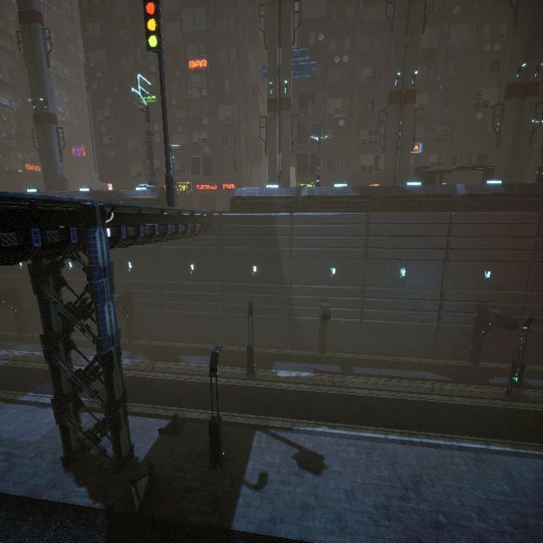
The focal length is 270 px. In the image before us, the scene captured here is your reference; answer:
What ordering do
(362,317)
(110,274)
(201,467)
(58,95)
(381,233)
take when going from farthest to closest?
(58,95)
(362,317)
(381,233)
(201,467)
(110,274)

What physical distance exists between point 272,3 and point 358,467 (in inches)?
1338

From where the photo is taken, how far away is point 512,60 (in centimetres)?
2189

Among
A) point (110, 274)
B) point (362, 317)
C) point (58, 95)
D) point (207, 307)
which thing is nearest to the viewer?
point (110, 274)

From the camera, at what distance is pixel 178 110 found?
108 feet

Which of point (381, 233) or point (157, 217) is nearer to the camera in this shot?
point (157, 217)

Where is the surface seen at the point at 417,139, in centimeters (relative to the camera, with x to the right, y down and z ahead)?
(1645, -1483, 3052)

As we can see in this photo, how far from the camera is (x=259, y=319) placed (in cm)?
2409

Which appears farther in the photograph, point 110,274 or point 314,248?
point 314,248

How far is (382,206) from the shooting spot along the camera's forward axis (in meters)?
21.5

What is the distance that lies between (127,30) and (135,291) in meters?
31.3

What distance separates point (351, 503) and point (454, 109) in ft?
117

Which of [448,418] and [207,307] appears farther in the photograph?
[207,307]

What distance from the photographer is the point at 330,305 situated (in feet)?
75.4

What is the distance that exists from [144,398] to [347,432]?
12770mm

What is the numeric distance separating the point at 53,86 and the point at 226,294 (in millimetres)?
69784

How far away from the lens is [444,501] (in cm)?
1120

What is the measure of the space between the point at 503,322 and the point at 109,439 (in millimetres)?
25258

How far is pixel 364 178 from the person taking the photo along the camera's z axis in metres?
30.7

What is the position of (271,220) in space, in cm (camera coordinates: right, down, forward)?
(3, -422, 2231)

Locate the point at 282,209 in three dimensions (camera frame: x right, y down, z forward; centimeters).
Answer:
(88, -512, 2258)

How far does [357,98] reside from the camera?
29.8 metres

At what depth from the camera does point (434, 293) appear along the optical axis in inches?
851
